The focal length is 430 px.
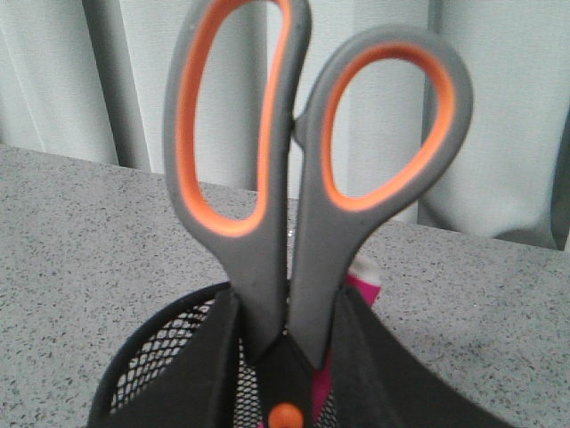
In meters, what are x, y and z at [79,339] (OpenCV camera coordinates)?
(-0.120, 0.077, 0.253)

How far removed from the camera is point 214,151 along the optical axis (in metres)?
0.404

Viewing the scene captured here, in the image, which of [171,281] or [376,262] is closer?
[171,281]

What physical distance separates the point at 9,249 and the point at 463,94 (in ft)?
1.094

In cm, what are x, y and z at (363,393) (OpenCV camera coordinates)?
(1.3, 3.3, 7.7)

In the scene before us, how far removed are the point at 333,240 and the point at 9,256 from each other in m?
0.299

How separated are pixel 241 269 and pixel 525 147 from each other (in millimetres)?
314

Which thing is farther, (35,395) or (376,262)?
(376,262)

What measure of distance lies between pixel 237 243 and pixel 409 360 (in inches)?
1.69

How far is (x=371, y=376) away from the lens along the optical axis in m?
0.073

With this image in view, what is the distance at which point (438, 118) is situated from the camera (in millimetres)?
96

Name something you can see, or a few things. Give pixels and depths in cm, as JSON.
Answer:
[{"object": "scissors", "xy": [319, 227], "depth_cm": 9.8}, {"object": "bin", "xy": [150, 357], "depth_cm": 14.0}, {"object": "pen", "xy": [362, 285], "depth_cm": 12.0}]

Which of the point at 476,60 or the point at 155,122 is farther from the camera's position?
the point at 155,122

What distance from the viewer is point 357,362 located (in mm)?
82

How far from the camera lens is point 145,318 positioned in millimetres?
269

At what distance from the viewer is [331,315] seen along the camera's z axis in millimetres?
104

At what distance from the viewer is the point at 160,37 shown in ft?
1.164

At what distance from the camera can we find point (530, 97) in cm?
32.0
